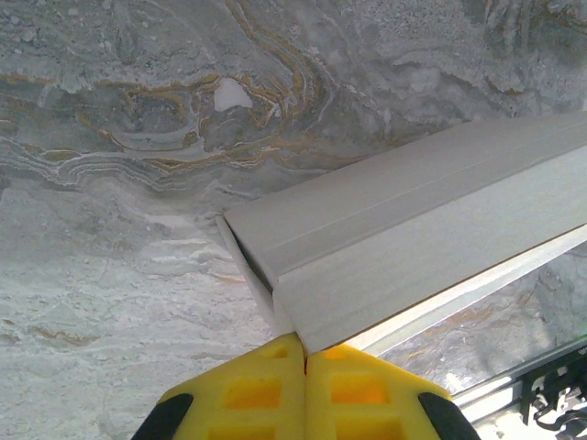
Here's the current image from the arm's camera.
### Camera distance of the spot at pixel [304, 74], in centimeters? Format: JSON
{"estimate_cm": 21.6}

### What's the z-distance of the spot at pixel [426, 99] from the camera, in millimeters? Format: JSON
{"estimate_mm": 249}

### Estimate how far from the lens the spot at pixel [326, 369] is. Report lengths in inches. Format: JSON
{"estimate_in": 2.8}

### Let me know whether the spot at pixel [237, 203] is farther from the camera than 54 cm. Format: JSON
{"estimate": false}

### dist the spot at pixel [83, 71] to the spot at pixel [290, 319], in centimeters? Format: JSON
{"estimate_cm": 16.9}

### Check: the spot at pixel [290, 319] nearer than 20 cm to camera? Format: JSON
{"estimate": true}

